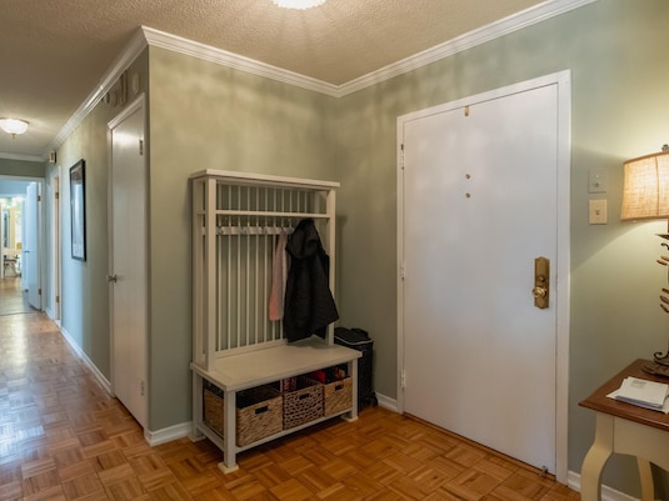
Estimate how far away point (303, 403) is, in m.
2.43
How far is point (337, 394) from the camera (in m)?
2.57
